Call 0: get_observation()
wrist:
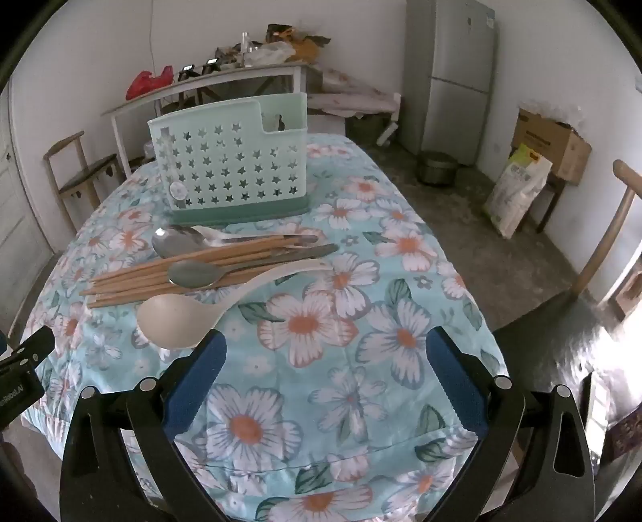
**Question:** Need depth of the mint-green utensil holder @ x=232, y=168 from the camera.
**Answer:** 8.9 in

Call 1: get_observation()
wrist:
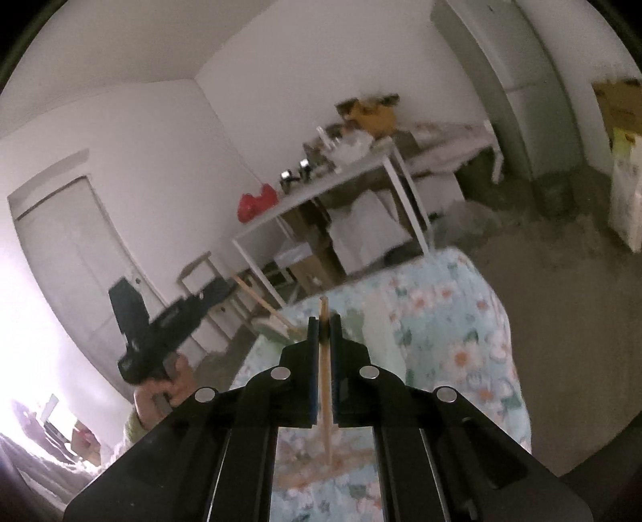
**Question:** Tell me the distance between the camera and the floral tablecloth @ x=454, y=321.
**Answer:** 14.2 in

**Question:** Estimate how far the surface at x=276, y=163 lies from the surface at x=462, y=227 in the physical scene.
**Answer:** 76.6 in

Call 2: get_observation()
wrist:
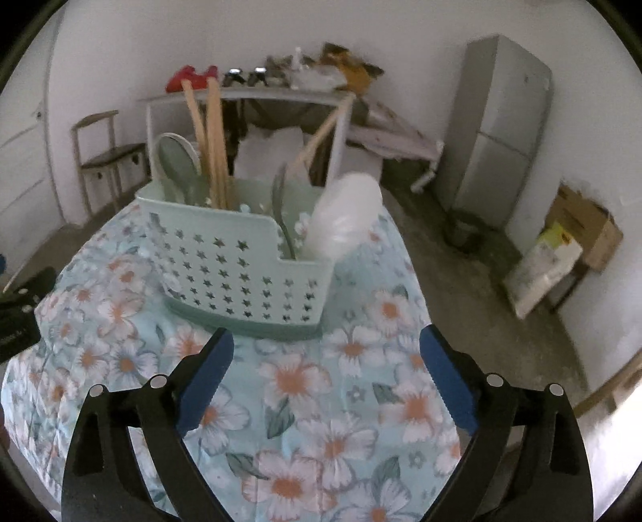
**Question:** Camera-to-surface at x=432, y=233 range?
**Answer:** 60.7 in

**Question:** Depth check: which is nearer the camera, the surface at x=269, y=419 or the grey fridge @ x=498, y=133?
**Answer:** The surface at x=269, y=419

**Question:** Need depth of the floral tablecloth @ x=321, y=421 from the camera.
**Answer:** 7.0 in

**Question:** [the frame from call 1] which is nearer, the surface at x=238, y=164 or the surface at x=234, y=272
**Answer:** The surface at x=234, y=272

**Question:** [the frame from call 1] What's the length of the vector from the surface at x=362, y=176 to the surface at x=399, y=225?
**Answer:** 23.8 in

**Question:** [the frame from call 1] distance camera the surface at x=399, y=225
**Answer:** 66.4 in

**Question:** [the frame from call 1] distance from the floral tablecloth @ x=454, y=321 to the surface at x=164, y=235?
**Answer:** 81.4 in

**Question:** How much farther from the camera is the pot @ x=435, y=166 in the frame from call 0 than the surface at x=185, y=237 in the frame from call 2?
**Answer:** 47.7 in

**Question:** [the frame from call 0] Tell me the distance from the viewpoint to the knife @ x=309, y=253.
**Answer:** 9.2 in

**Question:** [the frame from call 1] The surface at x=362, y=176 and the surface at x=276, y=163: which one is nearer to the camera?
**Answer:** The surface at x=362, y=176

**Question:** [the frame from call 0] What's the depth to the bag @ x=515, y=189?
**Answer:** 38.7 in

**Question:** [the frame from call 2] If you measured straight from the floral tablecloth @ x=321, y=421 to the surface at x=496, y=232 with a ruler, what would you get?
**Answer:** 89.0 in

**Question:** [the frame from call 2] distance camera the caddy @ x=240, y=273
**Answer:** 7.4 in

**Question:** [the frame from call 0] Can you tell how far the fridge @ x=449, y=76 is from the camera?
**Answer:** 51.4 in

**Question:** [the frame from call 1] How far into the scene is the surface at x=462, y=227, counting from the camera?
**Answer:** 51.6 in

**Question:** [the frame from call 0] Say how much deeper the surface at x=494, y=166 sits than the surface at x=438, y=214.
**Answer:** 16.1 in

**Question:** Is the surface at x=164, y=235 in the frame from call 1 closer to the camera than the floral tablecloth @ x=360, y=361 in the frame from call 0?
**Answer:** No

